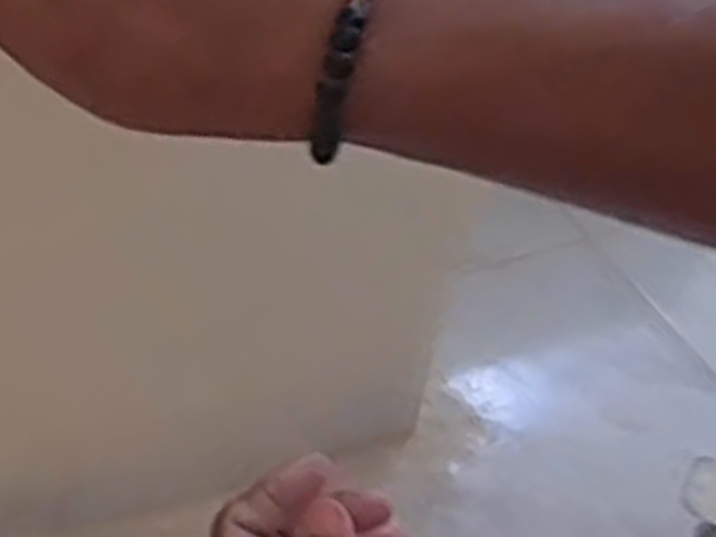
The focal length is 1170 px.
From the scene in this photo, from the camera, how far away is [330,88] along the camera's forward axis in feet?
1.098

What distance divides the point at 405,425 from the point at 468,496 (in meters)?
0.067

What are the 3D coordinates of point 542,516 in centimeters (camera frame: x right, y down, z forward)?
(11.9, 16.9, 84.7)

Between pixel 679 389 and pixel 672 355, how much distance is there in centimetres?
2.7

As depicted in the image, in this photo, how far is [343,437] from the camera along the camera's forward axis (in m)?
0.836

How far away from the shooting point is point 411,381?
0.881 metres

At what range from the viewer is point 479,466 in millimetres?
863

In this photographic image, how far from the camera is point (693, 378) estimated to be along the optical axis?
3.149 ft

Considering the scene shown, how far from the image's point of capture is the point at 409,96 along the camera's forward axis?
35.4cm

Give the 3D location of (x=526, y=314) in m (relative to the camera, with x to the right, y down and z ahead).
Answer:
(0.122, 0.036, 0.965)

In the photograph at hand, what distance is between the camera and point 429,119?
1.173ft

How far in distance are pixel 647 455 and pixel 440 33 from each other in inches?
24.95

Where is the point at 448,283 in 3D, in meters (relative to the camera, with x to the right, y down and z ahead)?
(0.061, 0.011, 0.917)

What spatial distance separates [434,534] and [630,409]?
0.730ft

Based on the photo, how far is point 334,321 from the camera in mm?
843

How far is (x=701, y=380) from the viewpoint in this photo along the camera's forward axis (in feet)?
3.149
